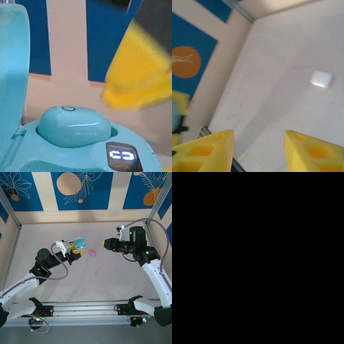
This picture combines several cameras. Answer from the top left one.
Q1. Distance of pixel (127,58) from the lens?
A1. roughly 18.7 cm

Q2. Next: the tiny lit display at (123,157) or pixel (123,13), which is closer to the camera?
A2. the tiny lit display at (123,157)

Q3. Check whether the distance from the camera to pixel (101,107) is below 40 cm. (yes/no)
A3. no

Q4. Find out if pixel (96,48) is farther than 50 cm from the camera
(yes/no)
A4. yes

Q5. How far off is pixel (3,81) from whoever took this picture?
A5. roughly 8.9 cm

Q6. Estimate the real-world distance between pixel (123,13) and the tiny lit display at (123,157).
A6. roughly 66.8 cm

